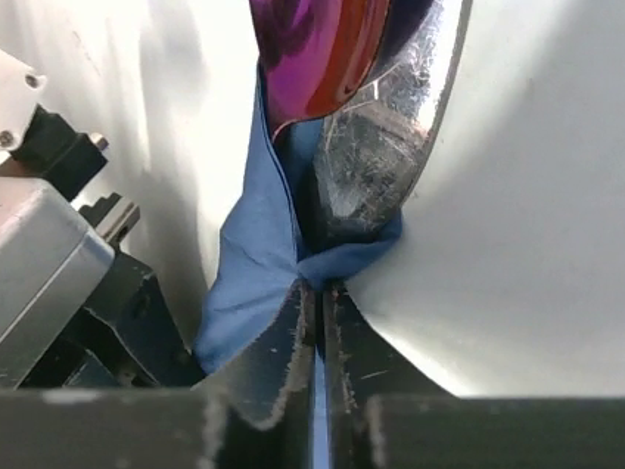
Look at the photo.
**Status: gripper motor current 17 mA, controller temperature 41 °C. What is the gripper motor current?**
17 mA

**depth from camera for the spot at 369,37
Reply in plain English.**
The camera is 98mm from the spot at 369,37.

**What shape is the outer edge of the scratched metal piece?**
Its outer edge is a smooth curve.

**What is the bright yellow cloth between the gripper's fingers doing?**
The cloth is blue, not yellow, and it is bunched up where the fingers pinch it.

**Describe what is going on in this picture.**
Two dark gripper fingers are pinching a piece of blue material above a pale surface. A shiny purple and red object and a scuffed silver metal piece are at the top, with the material around them. Grey and black mechanical parts, which look like part of another robot arm, are on the left.

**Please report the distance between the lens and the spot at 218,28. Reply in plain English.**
133mm, roughly.

